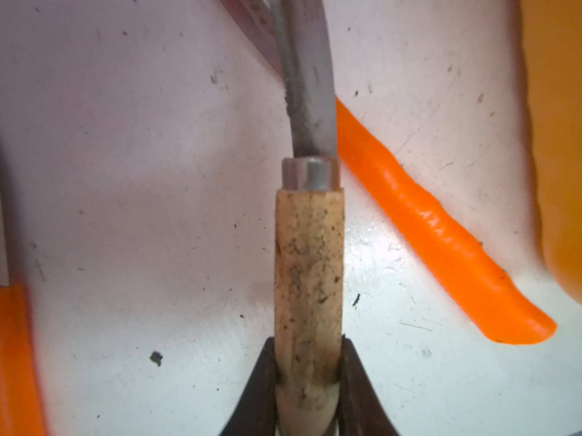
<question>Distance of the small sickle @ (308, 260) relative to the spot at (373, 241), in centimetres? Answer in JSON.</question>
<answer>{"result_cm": 6.2}</answer>
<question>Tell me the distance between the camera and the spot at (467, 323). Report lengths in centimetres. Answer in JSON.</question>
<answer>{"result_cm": 13.3}</answer>
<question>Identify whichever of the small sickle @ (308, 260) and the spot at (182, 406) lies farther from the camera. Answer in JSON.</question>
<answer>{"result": "spot at (182, 406)"}</answer>
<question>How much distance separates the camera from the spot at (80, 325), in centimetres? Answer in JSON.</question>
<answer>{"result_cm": 12.3}</answer>
